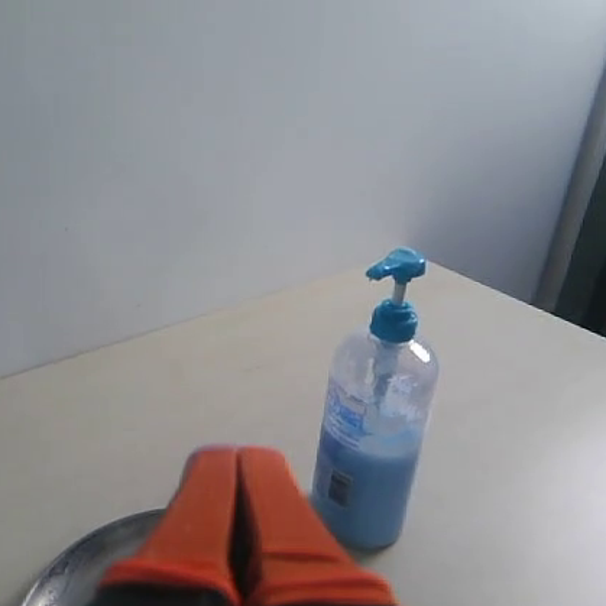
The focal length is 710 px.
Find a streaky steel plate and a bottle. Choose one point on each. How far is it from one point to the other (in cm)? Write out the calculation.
Streaky steel plate: at (67, 586), depth ≈ 54.5 cm
Bottle: at (385, 369), depth ≈ 54.2 cm
Difference across the image ≈ 29.3 cm
Depth difference = 54.5 - 54.2 = 0.3 cm
Distance = sqrt(difference across the image^2 + depth difference^2) = sqrt(29.3^2 + 0.3^2) = 29.3 cm
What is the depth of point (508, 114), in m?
1.231
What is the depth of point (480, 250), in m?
1.384
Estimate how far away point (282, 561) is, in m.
0.082
